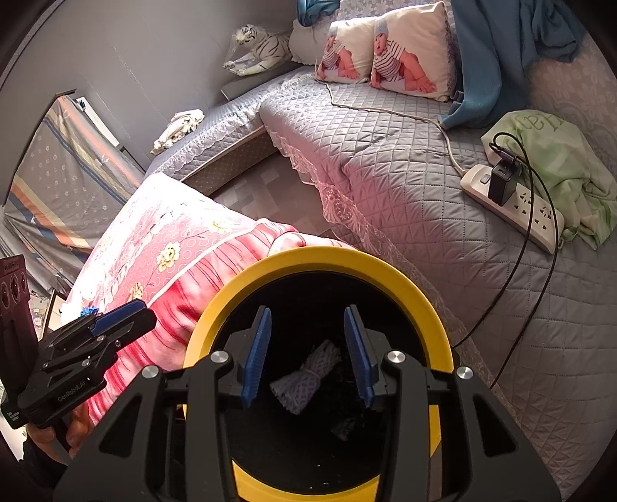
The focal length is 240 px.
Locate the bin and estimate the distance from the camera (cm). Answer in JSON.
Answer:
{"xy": [410, 298], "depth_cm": 18.1}

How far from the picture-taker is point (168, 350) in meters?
0.243

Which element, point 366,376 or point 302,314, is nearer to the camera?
point 366,376

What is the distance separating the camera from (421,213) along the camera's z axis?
0.357m

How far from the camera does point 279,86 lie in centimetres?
129.1

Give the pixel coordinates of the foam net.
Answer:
(308, 377)

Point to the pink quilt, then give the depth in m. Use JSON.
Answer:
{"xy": [173, 251], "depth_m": 0.302}

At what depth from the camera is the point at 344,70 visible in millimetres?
838

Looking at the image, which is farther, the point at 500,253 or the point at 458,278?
the point at 458,278

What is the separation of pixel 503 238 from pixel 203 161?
1.497m

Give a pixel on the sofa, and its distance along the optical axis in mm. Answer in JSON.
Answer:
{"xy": [385, 154], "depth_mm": 454}

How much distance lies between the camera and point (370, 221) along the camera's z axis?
20.21 inches

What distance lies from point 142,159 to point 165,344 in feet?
7.960

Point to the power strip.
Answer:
(517, 204)

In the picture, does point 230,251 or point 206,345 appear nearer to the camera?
point 206,345

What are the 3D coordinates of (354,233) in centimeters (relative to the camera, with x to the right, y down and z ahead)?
(12.7, -4.7, 63.8)

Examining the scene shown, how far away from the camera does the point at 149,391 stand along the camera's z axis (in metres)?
0.053

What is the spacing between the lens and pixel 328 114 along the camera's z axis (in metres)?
0.678

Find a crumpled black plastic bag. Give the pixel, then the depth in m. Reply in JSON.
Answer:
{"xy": [347, 424], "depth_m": 0.277}

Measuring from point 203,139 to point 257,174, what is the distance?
437 mm

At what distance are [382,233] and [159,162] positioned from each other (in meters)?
1.560

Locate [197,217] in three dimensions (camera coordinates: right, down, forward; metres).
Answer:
(-0.178, -0.053, 0.349)

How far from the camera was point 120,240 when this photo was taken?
47.1 cm
